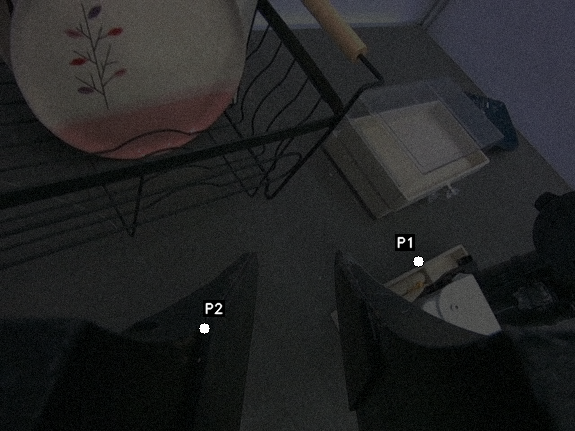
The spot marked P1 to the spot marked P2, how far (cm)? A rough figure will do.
45

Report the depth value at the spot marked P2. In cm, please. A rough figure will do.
7

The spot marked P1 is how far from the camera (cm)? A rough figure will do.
48

